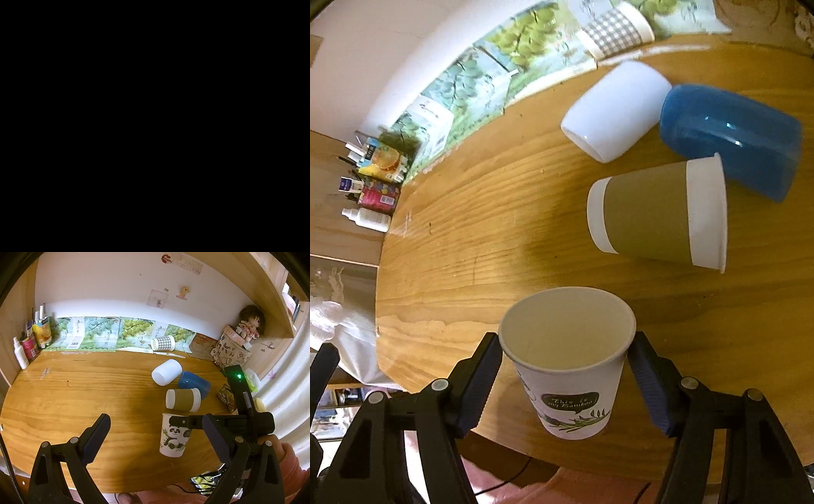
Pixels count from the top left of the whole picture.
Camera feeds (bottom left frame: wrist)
The longest measurement of the checked cup at (163, 343) is around 10.0 cm.
The Euclidean distance from the blue cup at (194, 382) to the wooden table at (77, 392) measures 33.6 cm.
The blue cup at (194, 382) and the checked cup at (163, 343) differ in depth, and the closer of them is the blue cup.
Measured from the camera, the white cup at (166, 372) is 34.5 cm away.
As the crow flies, the checked cup at (163, 343) to the brown-sleeved cup at (183, 400) is 26.0 cm.
